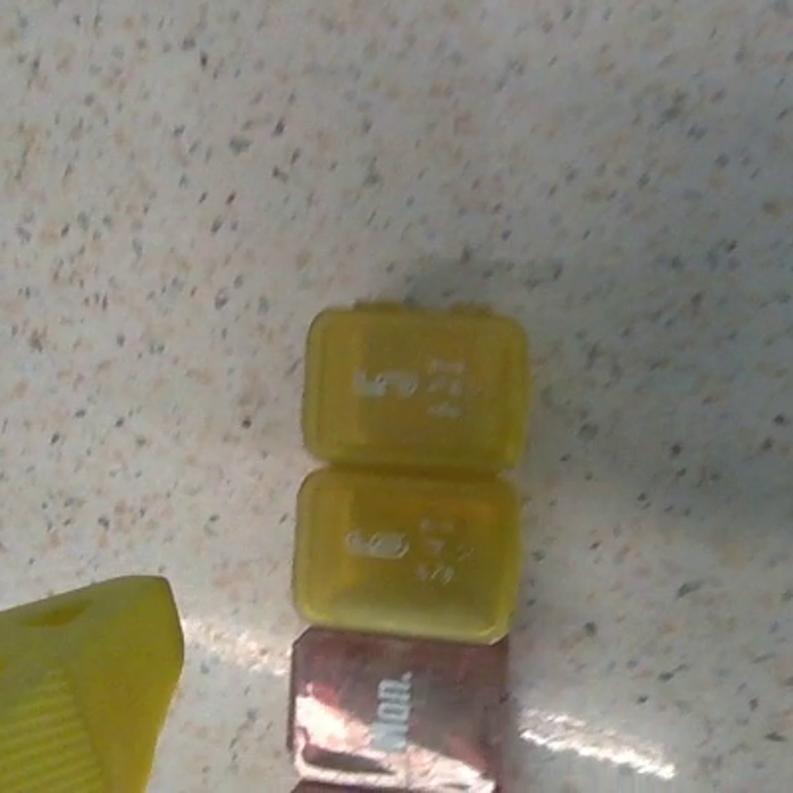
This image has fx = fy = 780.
> Is the containers at column 410, row 544 leftward or rightward of the gripper? Answer in a sentence.
With the gripper as reference, the containers at column 410, row 544 sits to the left.
> What's the approach-axis offset to the containers at column 410, row 544 from the fingertips? Answer in a sentence.
To be level with the containers at column 410, row 544, the gripper must still advance 3.8 cm.
